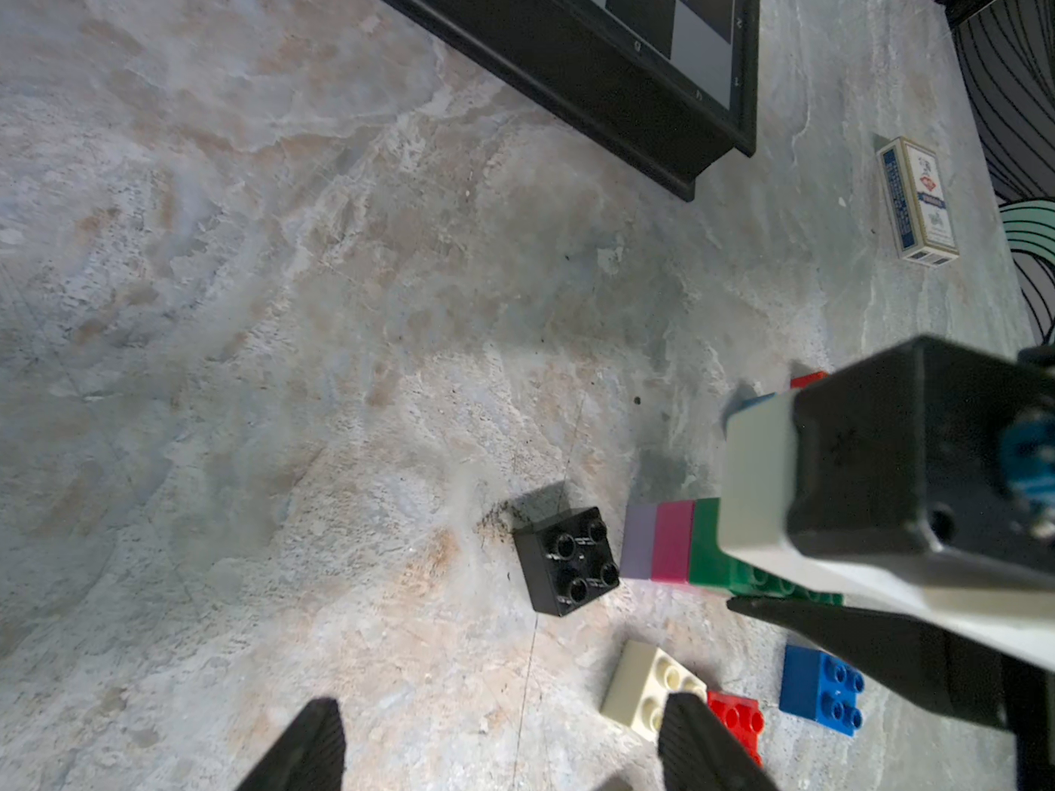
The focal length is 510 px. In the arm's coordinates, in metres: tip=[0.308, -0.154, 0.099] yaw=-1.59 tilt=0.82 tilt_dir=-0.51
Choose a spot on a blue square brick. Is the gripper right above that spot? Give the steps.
Blue square brick: at (823, 686)
Going straight down, the gripper lands at: (380, 645)
Error right in the picture ≈ 0.219 m
Error up in the picture ≈ -0.033 m
Picture right, in the arm's axes = (cos(yaw), sin(yaw)) = (cos(-1.59), sin(-1.59)) = (-0.019, -1.000)
Picture up, in the arm's axes = (-sin(yaw), cos(yaw)) = (1.000, -0.019)
Move = error right × picture right + error up × picture up = 0.219 × (-0.019, -1.000) + (-0.033) × (1.000, -0.019) = (-0.037, -0.218) m
Target = tip + move = (0.308, -0.154) + (-0.037, -0.218) = (0.271, -0.372) m
Length of the move = √((-0.037)² + (-0.218)²) = 0.221 m
Lined up (within 0.02 m)? 0.221 ≥ 0.02, so no
